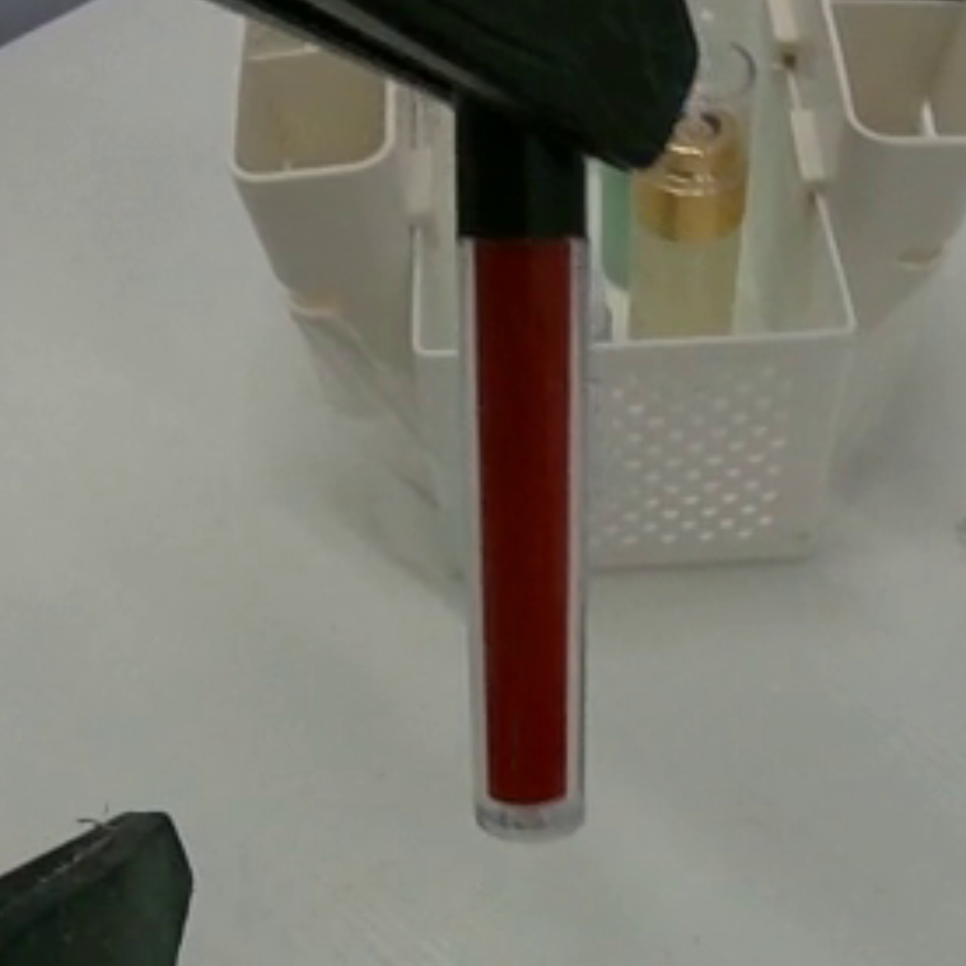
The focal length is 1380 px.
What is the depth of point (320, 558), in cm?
45.4
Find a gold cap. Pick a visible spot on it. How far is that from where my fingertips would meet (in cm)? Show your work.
Where the fingertips would meet: pixel (582, 846), depth: about 14.9 cm
Gold cap: pixel (691, 194), depth: about 41.8 cm
Forward = object depth - fingertip depth = 41.8 - 14.9 = 26.9 cm
Right of the fingertips: about 3.3 cm
Down from the fingertips: about -16.0 cm
Straight-line distance = sqrt(forward^2 + right^2 + down^2) = sqrt(26.9^2 + 3.3^2 + (-16.0)^2) = 31.5 cm
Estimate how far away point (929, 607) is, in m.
0.438
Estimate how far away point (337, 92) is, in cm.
39.8
